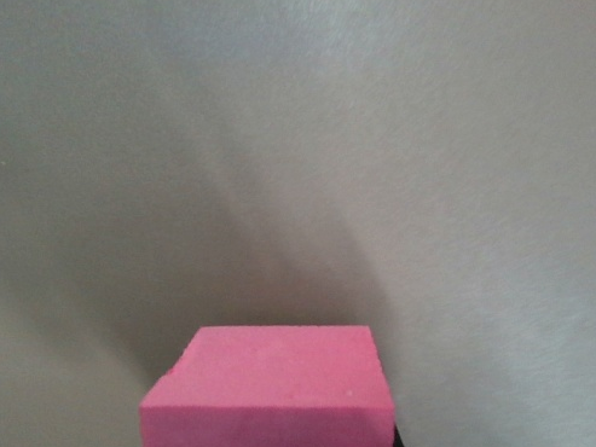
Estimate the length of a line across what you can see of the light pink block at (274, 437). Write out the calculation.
True size ≈ 5.9 cm
Edge pixels: (143, 437), (393, 437)
Apparent size = 393 − 143 = 250 px
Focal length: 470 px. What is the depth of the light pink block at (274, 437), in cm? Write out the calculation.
Distance = focal length × true size / apparent size = 470 × 5.9 / 250 = 11.1 cm
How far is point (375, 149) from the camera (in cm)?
16.1
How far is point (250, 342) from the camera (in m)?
0.146
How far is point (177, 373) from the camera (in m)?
0.124
